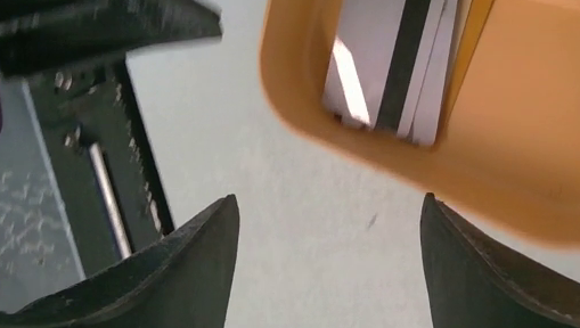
Prompt: Distance, the point at column 64, row 280 to the point at column 288, row 309 (mm)? Roughly is fine.
Response: 261 millimetres.

Prompt: Estimate the camera's range to the point at column 64, row 280. [mm] Roughly is fine.
Response: 486 millimetres.

Prompt: Quick check: how far is the point at column 381, row 128 from the point at column 487, row 292 (mm)? Roughly is fine.
Response: 174 millimetres.

Prompt: depth from camera for the point at column 253, row 16
[mm] Roughly is fine.
Response: 304 millimetres.

Prompt: Camera distance of the point at column 381, row 128 (mm)? Roughly is fine.
Response: 254 millimetres.

Prompt: Can you tell if the point at column 288, row 309 is more than 630 millimetres away from the camera?
Response: Nope.

Prompt: What's the camera-distance offset of the point at column 172, row 136 beyond the point at column 487, row 292 (mm)? Roughly is fine.
Response: 282 millimetres.

